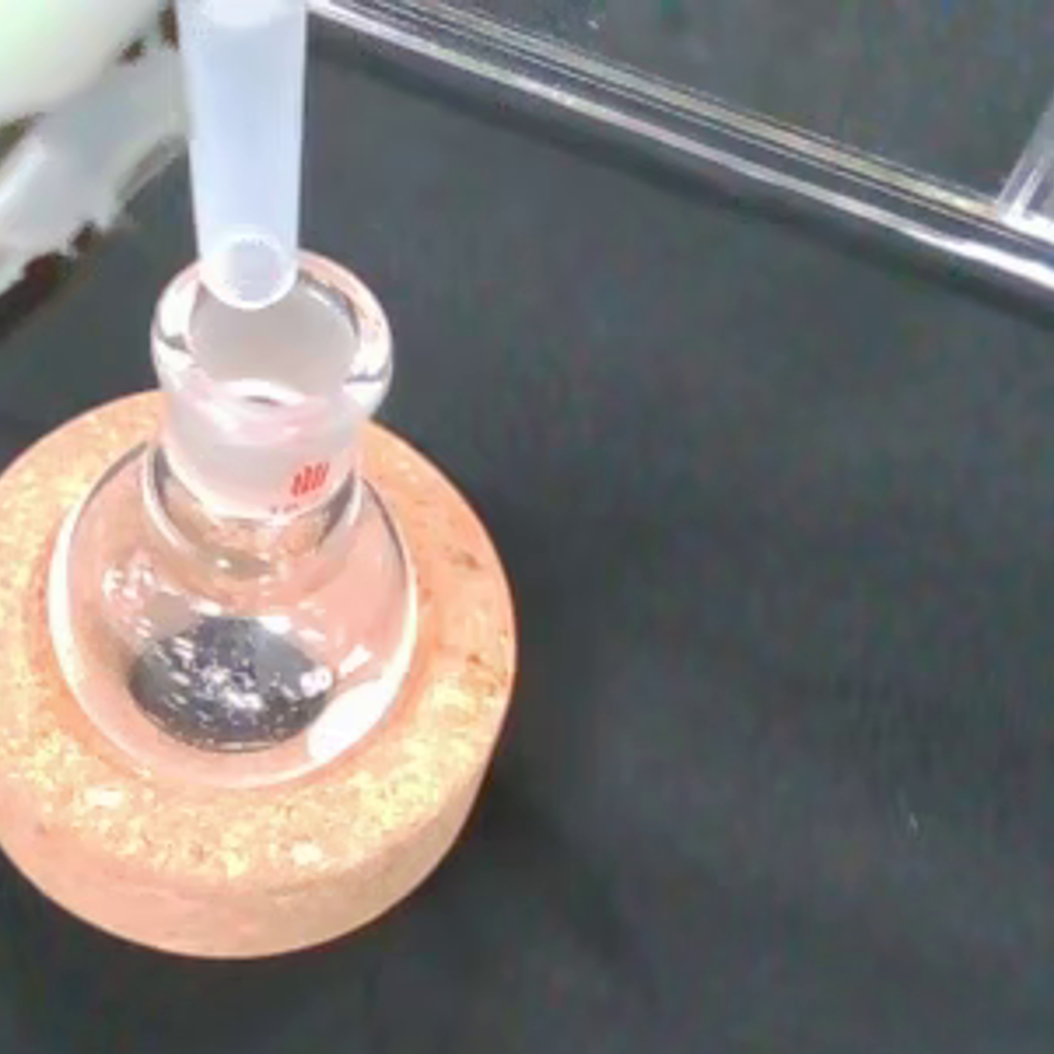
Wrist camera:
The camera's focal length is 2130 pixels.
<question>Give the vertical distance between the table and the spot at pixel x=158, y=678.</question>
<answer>The spot at pixel x=158, y=678 is 3.5 cm above the table.</answer>
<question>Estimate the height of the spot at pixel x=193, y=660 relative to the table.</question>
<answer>Relative to the table, the height of the spot at pixel x=193, y=660 is 3.9 cm.</answer>
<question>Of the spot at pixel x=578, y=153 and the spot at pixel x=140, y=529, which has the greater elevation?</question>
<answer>Of the spot at pixel x=578, y=153 and the spot at pixel x=140, y=529, the spot at pixel x=140, y=529 is higher.</answer>
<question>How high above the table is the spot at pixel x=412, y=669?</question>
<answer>Relative to the table, the height of the spot at pixel x=412, y=669 is 3.0 cm.</answer>
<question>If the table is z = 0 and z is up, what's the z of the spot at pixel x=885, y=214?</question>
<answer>The spot at pixel x=885, y=214 is 0.0 cm above the table.</answer>
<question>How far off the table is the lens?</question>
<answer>The lens's height over the table is 28.7 cm.</answer>
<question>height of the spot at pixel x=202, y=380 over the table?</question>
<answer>Relative to the table, the height of the spot at pixel x=202, y=380 is 8.9 cm.</answer>
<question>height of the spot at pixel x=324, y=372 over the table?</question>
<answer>Relative to the table, the height of the spot at pixel x=324, y=372 is 9.0 cm.</answer>
